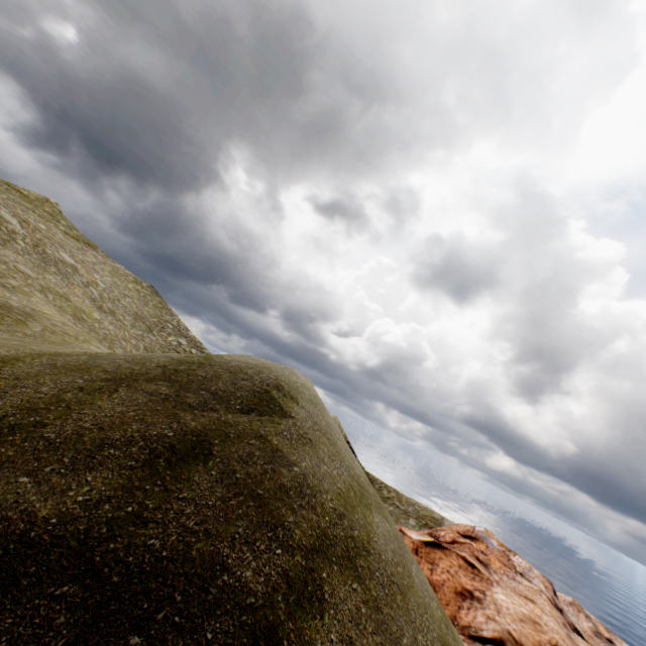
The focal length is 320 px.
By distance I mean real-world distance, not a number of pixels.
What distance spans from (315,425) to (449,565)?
1117 cm

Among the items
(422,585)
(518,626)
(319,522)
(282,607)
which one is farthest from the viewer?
(518,626)

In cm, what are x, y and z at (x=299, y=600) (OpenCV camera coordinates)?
(-36, 416, 485)

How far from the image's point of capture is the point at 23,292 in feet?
58.1

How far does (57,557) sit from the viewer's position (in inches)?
167

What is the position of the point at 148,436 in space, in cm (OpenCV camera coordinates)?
(-340, 222, 632)

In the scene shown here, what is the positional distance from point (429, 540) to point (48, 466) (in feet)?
53.2

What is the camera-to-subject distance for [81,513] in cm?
476

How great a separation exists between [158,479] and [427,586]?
7.49 metres

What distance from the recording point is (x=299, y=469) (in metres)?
6.82

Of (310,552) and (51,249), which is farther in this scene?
(51,249)

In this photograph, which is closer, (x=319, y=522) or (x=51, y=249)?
(x=319, y=522)

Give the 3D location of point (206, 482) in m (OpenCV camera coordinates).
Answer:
(-2.09, 2.86, 5.78)

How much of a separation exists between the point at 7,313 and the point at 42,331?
1.40 meters

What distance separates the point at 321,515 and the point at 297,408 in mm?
2995

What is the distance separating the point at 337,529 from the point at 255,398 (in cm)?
359

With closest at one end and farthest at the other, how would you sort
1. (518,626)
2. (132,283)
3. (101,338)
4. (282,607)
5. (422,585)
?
(282,607), (422,585), (518,626), (101,338), (132,283)

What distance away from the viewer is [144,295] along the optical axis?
3972 centimetres

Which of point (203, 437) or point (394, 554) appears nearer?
point (203, 437)

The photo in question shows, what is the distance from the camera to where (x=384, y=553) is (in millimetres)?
6957

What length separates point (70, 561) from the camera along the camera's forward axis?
4.23 m

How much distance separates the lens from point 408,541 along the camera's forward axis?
50.7ft

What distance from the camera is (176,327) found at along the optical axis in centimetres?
3831
